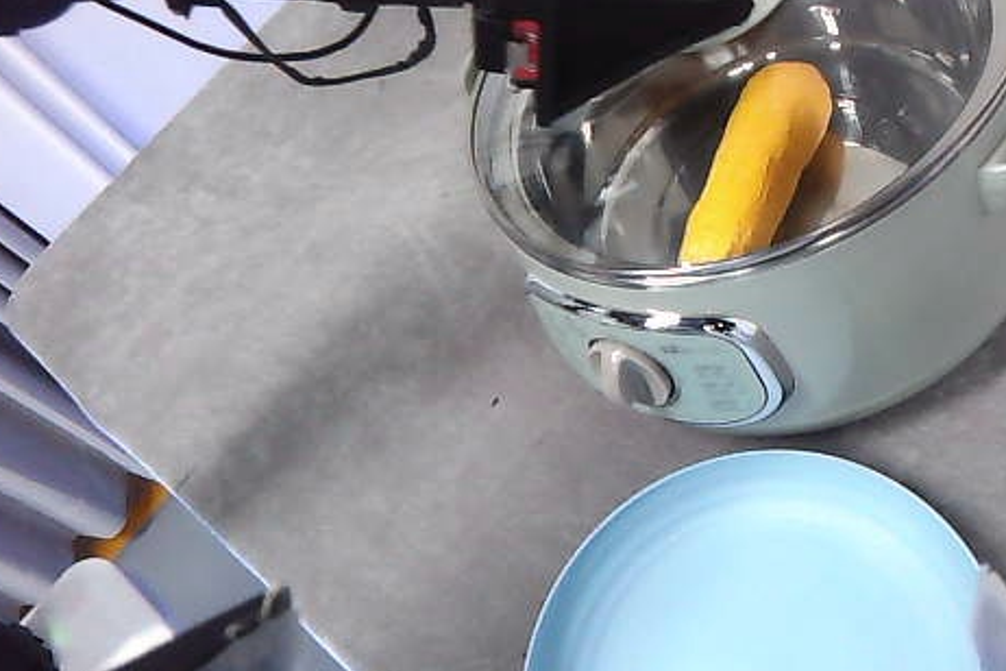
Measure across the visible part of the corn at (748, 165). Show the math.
True size ≈ 4.0 cm
Endpoints: (717, 150), (795, 189)
Apparent size = sqrt((795 - 717)^2 + (189 - 150)^2) = 87 px
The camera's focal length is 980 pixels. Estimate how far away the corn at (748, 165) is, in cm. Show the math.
Distance = focal length * true size / apparent size = 980 * 4.0 / 87 = 45.1 cm
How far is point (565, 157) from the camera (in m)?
0.468
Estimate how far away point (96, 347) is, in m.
0.715
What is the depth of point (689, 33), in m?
0.370
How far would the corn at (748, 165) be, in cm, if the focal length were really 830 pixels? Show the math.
Distance = focal length * true size / apparent size = 830 * 4.0 / 87 = 38.2 cm
